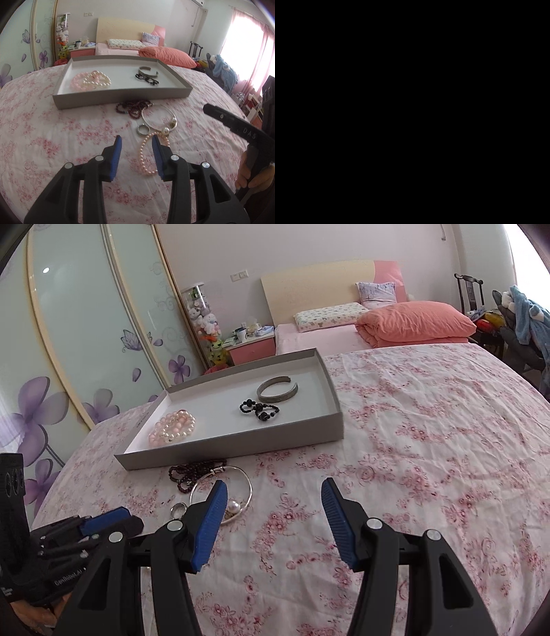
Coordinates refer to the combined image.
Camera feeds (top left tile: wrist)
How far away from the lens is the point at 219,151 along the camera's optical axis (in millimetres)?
168

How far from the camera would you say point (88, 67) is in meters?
0.292

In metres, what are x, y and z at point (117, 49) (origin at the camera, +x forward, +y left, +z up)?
(1.471, 0.310, 1.009)

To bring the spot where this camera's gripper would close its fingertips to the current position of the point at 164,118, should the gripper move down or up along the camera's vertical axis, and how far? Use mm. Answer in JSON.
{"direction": "up", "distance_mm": 23}

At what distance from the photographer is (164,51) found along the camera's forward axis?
110.9 centimetres

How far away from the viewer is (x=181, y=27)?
74.88 inches

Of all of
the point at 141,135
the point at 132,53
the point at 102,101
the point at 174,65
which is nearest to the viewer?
the point at 141,135

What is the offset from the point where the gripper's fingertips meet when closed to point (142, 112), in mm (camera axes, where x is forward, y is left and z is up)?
(69, -9, 35)

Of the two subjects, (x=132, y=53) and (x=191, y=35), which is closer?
(x=132, y=53)

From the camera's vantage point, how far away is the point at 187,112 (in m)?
0.234

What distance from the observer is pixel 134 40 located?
1.758m

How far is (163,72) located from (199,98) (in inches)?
6.17

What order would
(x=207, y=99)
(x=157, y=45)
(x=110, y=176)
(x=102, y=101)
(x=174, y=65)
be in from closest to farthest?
(x=110, y=176) < (x=102, y=101) < (x=207, y=99) < (x=174, y=65) < (x=157, y=45)

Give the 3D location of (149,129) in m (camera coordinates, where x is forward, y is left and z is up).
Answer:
(0.175, -0.020, -0.028)

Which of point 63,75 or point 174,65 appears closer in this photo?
point 63,75

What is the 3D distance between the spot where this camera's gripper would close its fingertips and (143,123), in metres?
0.059

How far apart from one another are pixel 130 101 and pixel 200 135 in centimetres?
16.5

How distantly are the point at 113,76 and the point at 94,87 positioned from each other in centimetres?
8.1

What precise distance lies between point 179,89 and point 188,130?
0.333 ft

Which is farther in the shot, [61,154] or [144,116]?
[144,116]

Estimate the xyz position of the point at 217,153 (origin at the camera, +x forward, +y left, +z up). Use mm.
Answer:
(163, -171, -87)

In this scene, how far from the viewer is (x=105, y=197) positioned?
3.64 inches

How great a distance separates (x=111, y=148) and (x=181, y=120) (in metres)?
0.166

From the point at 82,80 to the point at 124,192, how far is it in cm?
24.4

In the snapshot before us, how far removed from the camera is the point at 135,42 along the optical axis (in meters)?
1.649

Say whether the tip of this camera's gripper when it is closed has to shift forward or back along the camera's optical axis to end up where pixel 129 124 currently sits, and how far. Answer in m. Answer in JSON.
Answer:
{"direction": "forward", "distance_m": 0.047}

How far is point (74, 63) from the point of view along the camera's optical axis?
0.276m
